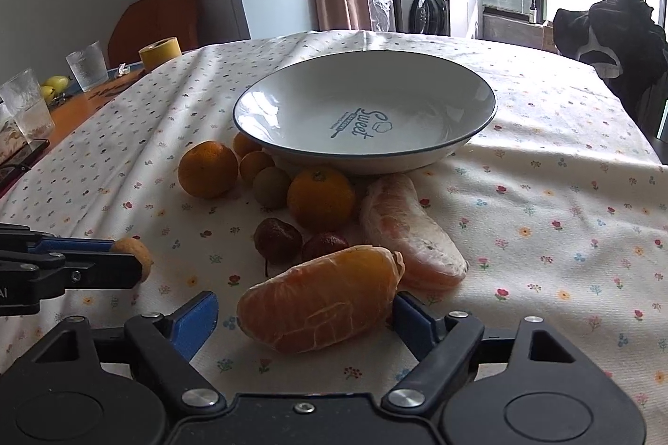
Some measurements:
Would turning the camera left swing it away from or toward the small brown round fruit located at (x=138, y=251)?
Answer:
toward
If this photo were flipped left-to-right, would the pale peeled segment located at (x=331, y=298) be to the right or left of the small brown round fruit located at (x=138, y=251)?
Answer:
left
